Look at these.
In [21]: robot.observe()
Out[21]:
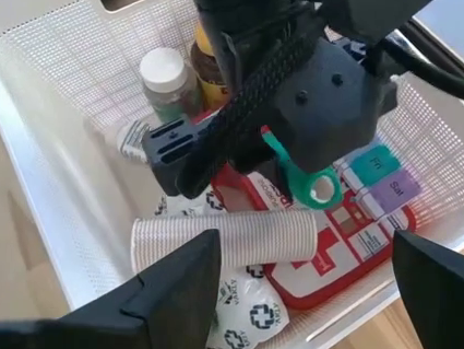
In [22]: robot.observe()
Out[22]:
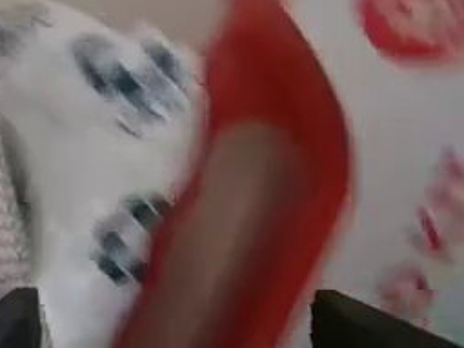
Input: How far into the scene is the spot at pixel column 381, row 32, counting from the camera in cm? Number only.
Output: 14.1
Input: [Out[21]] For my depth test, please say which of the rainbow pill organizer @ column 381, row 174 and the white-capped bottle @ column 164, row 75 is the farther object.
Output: white-capped bottle
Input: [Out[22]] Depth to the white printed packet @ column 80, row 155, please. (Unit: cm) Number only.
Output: 12.5
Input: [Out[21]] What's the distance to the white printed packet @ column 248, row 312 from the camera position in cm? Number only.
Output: 31.6
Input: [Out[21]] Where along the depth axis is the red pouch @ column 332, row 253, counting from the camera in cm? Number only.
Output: 33.9
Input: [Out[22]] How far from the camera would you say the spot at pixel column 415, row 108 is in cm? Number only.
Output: 14.4
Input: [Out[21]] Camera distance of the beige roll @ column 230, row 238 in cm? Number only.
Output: 32.3
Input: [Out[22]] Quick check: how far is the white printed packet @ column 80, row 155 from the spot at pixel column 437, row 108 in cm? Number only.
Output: 8.1
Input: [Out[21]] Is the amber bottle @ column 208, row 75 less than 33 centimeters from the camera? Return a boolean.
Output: False
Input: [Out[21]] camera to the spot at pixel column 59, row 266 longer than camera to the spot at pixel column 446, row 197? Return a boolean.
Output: False
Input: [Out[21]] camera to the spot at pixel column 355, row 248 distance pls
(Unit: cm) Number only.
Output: 33.7
